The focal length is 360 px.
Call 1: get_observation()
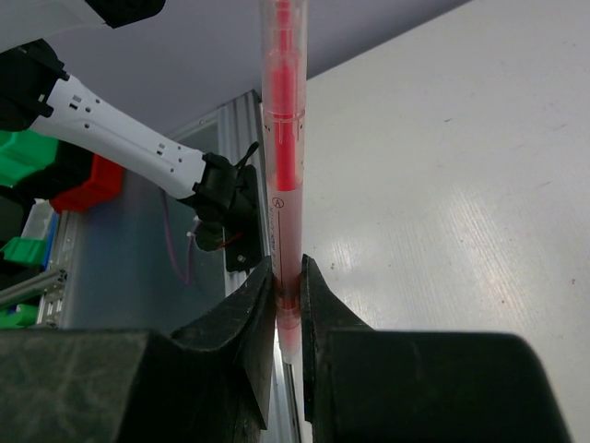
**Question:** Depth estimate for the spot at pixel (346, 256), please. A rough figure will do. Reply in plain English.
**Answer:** The spot at pixel (346, 256) sits about 534 millimetres away.

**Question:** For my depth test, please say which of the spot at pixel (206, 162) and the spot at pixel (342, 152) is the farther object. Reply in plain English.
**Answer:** My answer is the spot at pixel (342, 152).

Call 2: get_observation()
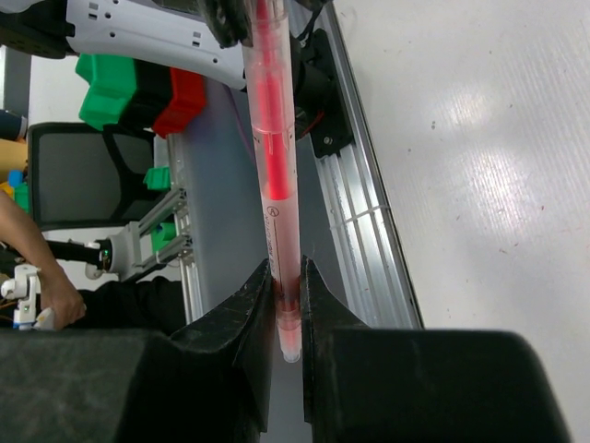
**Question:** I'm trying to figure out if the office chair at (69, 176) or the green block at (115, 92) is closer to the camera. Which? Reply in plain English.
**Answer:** The green block is nearer the lens.

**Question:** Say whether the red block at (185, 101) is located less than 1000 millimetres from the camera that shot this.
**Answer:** yes

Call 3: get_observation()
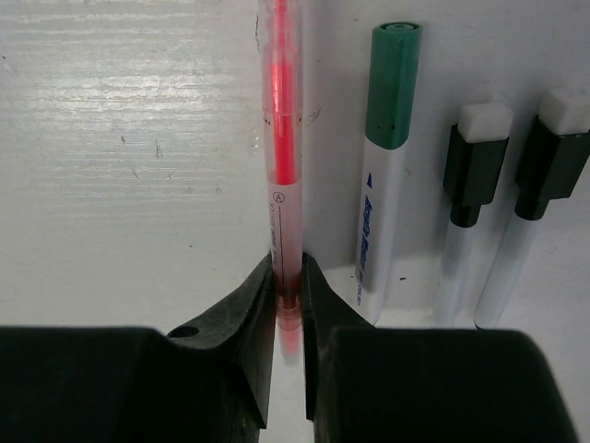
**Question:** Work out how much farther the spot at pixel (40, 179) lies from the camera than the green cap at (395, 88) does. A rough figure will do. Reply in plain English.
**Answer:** About 30 millimetres.

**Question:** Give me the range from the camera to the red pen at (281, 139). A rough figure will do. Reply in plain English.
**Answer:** Maybe 91 millimetres.

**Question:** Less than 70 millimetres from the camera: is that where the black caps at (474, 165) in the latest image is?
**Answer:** no

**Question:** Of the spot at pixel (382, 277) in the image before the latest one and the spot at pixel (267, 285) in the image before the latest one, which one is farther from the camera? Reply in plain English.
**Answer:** I'd go with the spot at pixel (382, 277) in the image before the latest one.

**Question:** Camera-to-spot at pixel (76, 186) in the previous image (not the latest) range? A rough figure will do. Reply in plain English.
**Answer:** Roughly 1358 millimetres from the viewpoint.

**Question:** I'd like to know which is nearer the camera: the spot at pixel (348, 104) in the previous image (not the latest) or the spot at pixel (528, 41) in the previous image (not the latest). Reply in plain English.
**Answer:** That would be the spot at pixel (528, 41) in the previous image (not the latest).

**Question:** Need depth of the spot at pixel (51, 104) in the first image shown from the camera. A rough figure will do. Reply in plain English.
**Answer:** I'd say 377 millimetres.

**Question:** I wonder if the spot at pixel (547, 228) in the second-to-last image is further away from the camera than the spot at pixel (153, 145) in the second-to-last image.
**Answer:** no

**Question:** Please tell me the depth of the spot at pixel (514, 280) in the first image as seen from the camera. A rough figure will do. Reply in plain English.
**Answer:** Estimated at 428 millimetres.

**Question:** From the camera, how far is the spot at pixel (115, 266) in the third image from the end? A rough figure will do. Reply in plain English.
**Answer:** Its depth is about 745 millimetres.

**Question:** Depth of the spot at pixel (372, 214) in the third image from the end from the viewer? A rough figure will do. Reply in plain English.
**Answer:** Close to 543 millimetres.

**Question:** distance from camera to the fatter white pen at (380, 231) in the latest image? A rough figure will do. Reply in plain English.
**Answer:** Roughly 123 millimetres.

